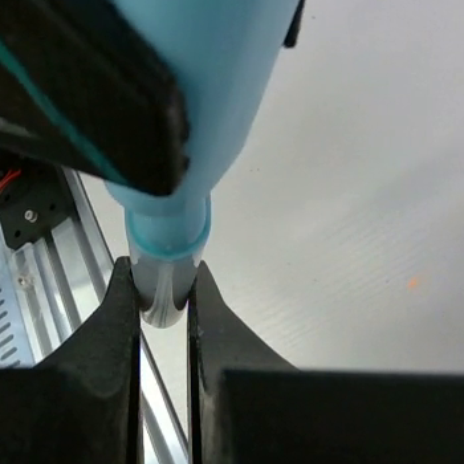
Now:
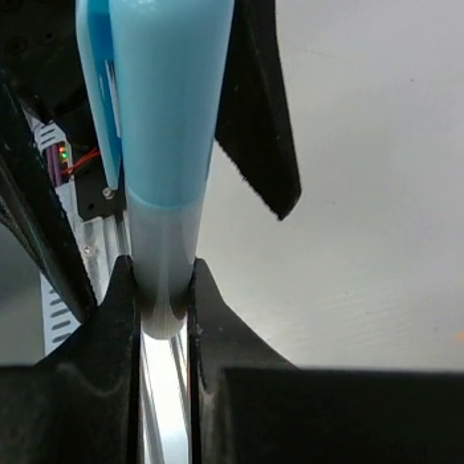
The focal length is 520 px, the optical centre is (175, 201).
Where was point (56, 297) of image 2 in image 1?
[2, 339]
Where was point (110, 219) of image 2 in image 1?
[40, 243]
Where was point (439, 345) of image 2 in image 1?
[393, 300]
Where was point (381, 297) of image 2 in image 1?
[324, 262]
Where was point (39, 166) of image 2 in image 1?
moved
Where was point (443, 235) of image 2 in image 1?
[375, 178]
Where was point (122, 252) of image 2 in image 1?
[58, 276]
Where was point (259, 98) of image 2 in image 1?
moved
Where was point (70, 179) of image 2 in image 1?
out of view
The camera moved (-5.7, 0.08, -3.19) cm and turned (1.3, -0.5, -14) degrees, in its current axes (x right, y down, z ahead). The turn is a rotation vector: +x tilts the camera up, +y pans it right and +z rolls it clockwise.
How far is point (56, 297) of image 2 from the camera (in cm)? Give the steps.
Match in image 1: (2, 339)
Lens distortion: small
With the camera's turn undone = (2, 339) rotated by (-1.3, 0.5, 14) degrees = (-24, 305)
Disparity in x = -24 - 56 = -80 px
Pixels from centre = -24 - 175 = -199 px
Depth = (focal length × move right - pixels from centre × move ahead) / disparity = (520 × (-5.7) - (-199) × (-3.19)) / (-80) = (-2964 - 634.81) / (-80) = -3598.81 / (-80) = 45.0 cm
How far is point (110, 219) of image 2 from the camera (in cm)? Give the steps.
Match in image 1: (40, 243)
Lens distortion: small
With the camera's turn undone = (40, 243) rotated by (-1.3, 0.5, 14) degrees = (37, 221)
Disparity in x = 37 - 110 = -73 px
Pixels from centre = 37 - 175 = -138 px
Depth = (focal length × move right - pixels from centre × move ahead) / disparity = (520 × (-5.7) - (-138) × (-3.19)) / (-73) = (-2964 - 440.22) / (-73) = -3404.22 / (-73) = 46.6 cm
